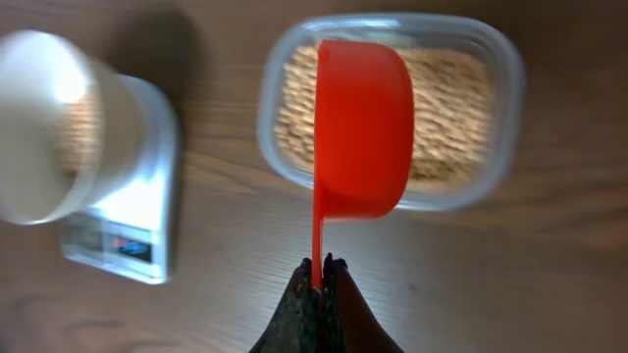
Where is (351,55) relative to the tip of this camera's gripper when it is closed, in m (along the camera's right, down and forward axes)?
(0.013, -0.072, 0.005)

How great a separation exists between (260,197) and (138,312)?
215 mm

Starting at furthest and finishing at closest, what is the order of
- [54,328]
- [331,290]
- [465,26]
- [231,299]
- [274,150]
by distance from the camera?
[54,328] → [231,299] → [274,150] → [465,26] → [331,290]

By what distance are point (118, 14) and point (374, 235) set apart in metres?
0.39

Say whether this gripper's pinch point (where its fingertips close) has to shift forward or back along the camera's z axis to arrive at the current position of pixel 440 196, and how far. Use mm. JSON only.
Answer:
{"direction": "forward", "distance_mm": 101}

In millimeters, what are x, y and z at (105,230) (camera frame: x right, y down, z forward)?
(-235, 64, 362)

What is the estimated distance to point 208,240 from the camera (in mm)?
336

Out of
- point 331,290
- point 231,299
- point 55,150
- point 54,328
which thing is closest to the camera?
point 331,290

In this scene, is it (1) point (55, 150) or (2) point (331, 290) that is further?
(1) point (55, 150)

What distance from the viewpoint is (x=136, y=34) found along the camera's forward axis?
1.212 ft

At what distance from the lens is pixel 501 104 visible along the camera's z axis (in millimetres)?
184

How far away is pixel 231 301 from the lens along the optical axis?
1.070ft

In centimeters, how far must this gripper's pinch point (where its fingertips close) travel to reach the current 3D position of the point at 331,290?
2.1

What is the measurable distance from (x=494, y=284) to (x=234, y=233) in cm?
23.5

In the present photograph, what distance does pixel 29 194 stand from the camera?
1.025 feet

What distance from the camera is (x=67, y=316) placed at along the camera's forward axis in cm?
41.7

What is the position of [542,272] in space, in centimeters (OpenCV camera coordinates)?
(17.0, 7.2, 23.2)

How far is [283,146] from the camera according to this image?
0.23 metres

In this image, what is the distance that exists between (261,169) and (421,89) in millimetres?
167

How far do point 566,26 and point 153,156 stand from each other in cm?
36.6

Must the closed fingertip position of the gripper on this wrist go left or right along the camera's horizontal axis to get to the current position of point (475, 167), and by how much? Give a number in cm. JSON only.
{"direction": "right", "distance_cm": 10.1}

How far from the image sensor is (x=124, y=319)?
380mm

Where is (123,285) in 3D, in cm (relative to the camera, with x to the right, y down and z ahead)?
(-22.6, 13.4, 38.0)

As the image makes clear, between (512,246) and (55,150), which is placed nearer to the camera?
(512,246)

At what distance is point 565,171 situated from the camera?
227mm

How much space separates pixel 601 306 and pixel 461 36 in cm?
20.9

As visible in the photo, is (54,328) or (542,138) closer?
(542,138)
